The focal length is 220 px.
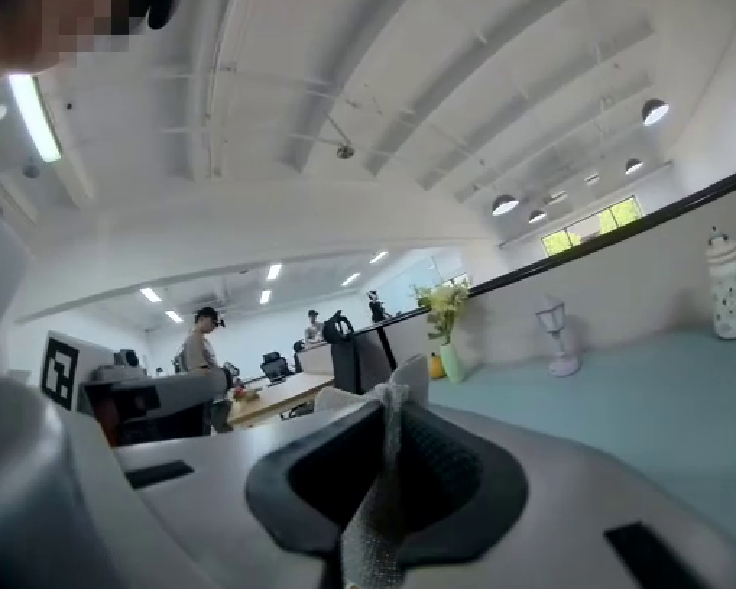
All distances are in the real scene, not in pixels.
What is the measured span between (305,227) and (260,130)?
4.459 feet

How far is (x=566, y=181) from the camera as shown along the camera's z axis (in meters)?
3.669

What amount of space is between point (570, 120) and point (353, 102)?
4.406 m

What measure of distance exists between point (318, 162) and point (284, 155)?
1.688 feet

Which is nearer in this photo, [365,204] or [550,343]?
[550,343]

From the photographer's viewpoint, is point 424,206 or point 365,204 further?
point 424,206

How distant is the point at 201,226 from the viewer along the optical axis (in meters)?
2.216

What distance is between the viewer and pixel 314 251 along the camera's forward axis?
2888mm

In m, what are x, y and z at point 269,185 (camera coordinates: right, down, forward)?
(-1.389, -1.484, 2.759)

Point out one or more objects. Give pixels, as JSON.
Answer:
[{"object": "cloth", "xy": [378, 499]}]

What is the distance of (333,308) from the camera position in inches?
212.62

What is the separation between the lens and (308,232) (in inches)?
114.46

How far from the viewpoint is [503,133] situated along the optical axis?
9.962 feet

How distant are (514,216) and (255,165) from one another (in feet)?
19.800

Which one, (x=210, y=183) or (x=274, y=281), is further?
(x=274, y=281)

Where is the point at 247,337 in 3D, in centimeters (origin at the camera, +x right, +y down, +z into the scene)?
(-279.7, 99.9, 480.1)

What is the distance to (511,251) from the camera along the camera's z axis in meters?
5.405

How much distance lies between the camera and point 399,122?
2.677 metres
